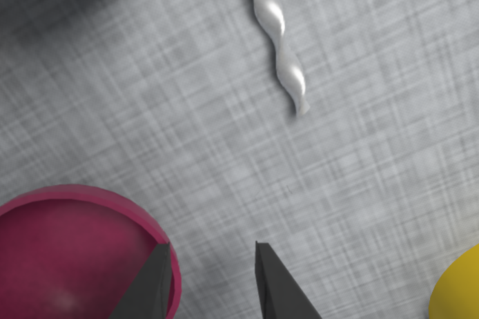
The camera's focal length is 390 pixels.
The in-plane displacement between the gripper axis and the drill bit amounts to 2.7cm right and 7.8cm up.
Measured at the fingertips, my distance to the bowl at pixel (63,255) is 8.2cm.
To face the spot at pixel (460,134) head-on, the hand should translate 10.9cm right and 4.2cm up.
